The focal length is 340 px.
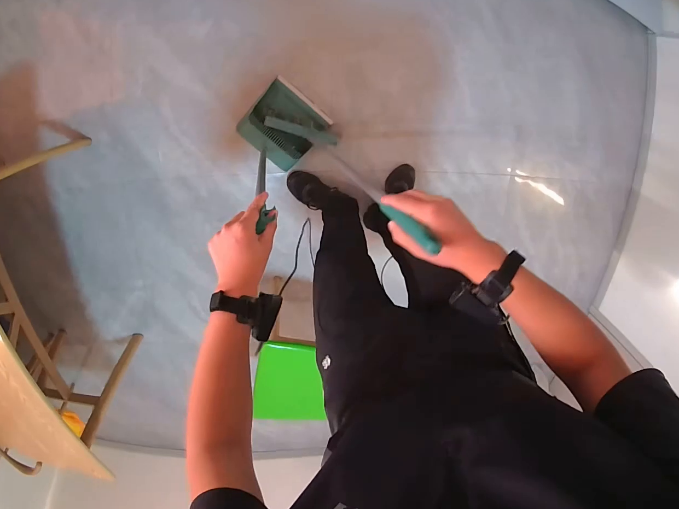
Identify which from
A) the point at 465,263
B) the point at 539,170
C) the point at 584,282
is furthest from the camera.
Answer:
the point at 584,282

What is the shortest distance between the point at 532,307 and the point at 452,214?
15.3cm

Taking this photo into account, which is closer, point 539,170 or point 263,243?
point 263,243

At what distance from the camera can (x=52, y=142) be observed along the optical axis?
2.885 feet

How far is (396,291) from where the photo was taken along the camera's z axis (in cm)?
112.6

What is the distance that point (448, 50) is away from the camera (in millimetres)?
1029

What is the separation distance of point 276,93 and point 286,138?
165mm

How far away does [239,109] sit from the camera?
106.5 cm

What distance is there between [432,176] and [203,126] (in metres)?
0.895

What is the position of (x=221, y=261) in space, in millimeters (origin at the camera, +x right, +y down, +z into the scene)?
(-163, 11, 444)

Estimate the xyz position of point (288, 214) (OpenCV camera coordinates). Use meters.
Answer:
(-0.184, -0.143, 1.197)

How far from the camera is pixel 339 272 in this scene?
75.2 cm

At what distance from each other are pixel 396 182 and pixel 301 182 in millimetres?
354

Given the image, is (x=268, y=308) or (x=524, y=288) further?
(x=268, y=308)

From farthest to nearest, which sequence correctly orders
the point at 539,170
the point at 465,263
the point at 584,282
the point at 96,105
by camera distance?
the point at 584,282 > the point at 539,170 > the point at 96,105 > the point at 465,263

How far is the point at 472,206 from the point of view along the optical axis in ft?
4.566

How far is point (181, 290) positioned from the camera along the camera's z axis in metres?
1.351

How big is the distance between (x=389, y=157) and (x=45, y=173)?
140.4 cm

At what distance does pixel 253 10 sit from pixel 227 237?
94.6cm

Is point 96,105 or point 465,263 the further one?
point 96,105

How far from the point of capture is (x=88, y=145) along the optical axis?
38.13 inches

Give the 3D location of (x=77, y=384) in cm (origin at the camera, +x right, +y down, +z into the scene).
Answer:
(-162.5, 84.7, 151.5)

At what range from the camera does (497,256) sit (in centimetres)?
39.4
